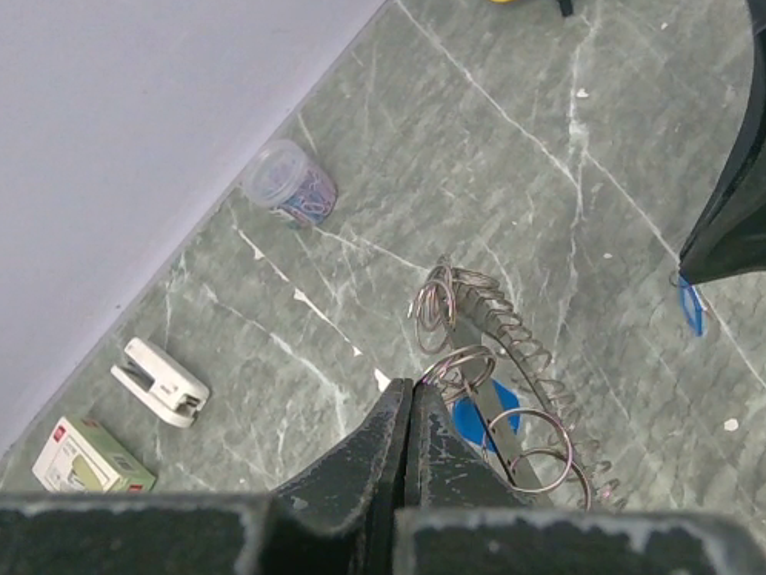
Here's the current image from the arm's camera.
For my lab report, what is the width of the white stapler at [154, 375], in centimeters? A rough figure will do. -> 4
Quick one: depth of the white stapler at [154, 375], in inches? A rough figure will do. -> 20
